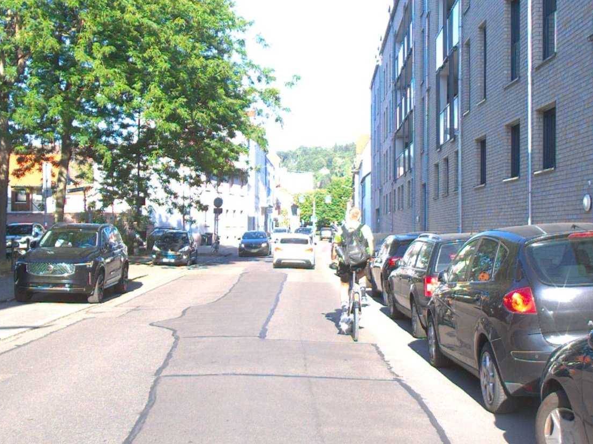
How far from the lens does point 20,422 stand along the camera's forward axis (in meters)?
6.98

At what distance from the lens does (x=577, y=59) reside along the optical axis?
15.9m

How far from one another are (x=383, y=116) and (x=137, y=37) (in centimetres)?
3754

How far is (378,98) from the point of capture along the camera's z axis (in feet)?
224

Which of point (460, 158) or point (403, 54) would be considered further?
point (403, 54)

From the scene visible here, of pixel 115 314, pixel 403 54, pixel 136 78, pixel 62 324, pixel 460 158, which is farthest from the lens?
pixel 403 54

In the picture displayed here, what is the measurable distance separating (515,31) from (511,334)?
1508 cm

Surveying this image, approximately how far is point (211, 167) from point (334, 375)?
25.5 metres

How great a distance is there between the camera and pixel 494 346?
7.61m

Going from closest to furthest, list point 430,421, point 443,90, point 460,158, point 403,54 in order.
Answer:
point 430,421 < point 460,158 < point 443,90 < point 403,54

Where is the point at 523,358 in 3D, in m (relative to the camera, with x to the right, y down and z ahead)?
(1.91, 1.09, 7.32)

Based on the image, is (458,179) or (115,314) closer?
(115,314)

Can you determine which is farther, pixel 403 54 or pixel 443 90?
pixel 403 54

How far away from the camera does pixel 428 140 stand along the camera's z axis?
35.3 metres

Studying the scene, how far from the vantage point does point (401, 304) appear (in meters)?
14.7

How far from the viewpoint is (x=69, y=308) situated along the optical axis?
1829cm

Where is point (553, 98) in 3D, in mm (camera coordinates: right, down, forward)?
(5090, -2346, 17338)

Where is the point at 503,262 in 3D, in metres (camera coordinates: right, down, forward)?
(1.89, 0.36, 7.96)

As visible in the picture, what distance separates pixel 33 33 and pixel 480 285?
18.1 metres

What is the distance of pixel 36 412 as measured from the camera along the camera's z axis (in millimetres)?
7401

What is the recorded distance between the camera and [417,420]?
7197 mm

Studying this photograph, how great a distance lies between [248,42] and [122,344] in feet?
72.3

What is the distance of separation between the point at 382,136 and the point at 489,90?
40.9m
